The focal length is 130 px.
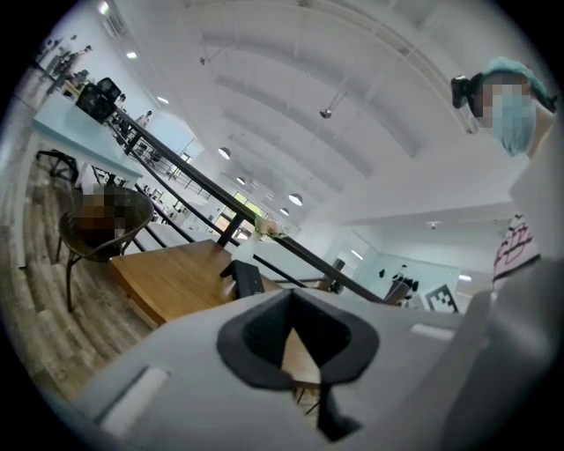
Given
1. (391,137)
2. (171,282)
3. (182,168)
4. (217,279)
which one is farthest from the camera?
(391,137)

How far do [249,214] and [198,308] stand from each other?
0.682 metres

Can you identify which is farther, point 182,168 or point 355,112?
point 355,112

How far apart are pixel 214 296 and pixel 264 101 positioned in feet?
14.951

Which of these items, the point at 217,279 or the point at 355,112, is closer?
the point at 217,279

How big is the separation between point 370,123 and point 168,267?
3.468 metres

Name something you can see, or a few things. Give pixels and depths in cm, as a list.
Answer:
- telephone (248, 277): 48.7 cm

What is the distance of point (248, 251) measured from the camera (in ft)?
2.421

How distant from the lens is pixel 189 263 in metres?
0.415

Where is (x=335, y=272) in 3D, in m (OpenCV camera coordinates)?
(0.378, 0.363, 0.957)

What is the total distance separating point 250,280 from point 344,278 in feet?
2.575

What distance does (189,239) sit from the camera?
2.953 ft

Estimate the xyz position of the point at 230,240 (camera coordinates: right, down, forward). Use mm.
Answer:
(-384, 108, 881)

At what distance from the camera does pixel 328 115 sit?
6.122 ft

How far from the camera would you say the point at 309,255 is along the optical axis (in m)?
0.962

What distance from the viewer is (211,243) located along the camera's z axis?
719 millimetres

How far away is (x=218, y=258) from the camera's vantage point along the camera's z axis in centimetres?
61.7

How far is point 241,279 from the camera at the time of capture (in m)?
0.462
